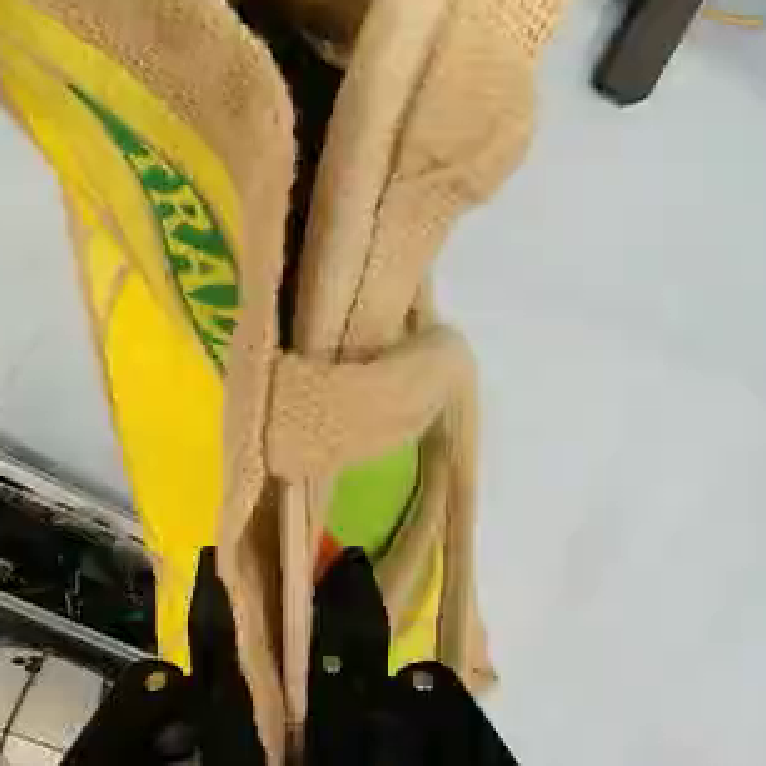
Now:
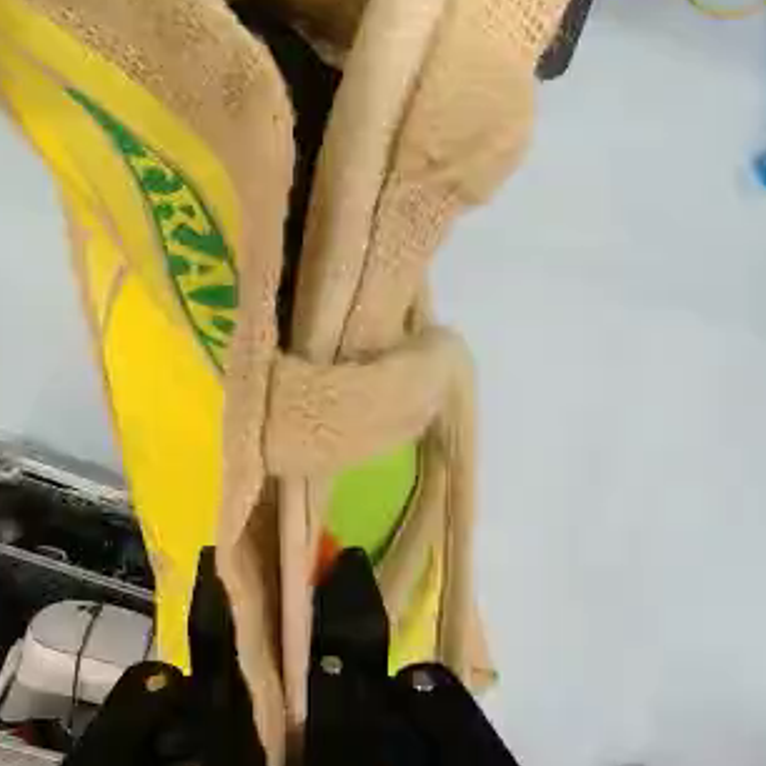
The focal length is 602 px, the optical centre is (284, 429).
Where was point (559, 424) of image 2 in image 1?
[573, 482]
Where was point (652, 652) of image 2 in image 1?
[628, 728]
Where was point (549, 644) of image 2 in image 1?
[525, 710]
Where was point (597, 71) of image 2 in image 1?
[675, 105]
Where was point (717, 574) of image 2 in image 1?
[708, 657]
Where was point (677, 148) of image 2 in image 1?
[746, 204]
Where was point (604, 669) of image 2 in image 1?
[577, 741]
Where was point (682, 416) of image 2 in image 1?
[701, 490]
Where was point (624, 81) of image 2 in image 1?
[703, 121]
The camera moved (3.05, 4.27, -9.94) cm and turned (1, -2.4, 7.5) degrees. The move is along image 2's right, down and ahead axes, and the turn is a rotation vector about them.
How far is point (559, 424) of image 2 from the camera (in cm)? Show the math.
In image 1: (573, 482)
Lens distortion: small
With the camera's turn undone = (573, 482) rotated by (-1, 2.4, -7.5) degrees = (610, 453)
Parallax in x = 610 - 559 = 51 px
Pixels from centre = 610 - 284 = 326 px
Depth = (focal length * move right - pixels from centre * move ahead) / parallax = (602 * 3.05 - 326 * (-9.94)) / 51 = (1836.1 - (-3240.44)) / 51 = 5076.54 / 51 = 99.5 cm
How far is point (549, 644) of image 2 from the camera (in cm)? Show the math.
In image 1: (525, 710)
Lens distortion: small
With the camera's turn undone = (525, 710) rotated by (-1, 2.4, -7.5) degrees = (593, 692)
Parallax in y = 692 - 644 = 48 px
Pixels from centre = 692 - 429 = 263 px
Depth = (focal length * move down - pixels from centre * move ahead) / parallax = (602 * 4.27 - 263 * (-9.94)) / 48 = (2570.54 - (-2614.22)) / 48 = 5184.76 / 48 = 108.0 cm
